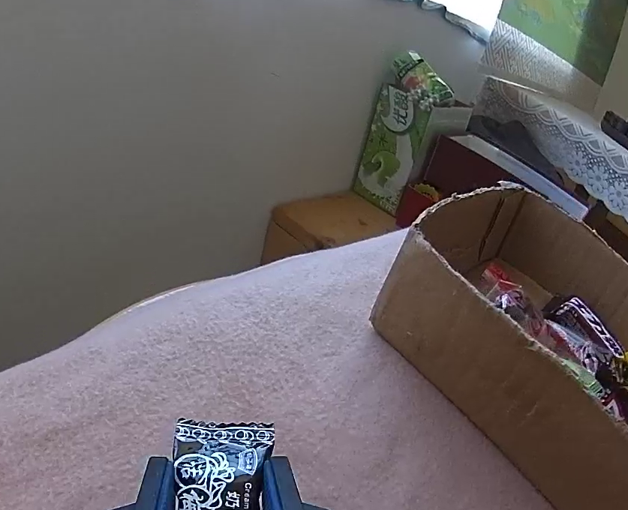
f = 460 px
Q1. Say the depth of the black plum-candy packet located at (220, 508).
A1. About 98 millimeters

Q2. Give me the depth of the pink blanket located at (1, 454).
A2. About 129 millimeters

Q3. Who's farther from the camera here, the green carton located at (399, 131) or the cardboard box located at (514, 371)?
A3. The green carton

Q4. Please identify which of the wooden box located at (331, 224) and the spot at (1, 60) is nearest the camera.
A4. The spot at (1, 60)

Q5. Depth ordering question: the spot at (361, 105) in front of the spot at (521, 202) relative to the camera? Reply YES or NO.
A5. NO

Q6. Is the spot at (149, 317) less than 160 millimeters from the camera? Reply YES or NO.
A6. NO

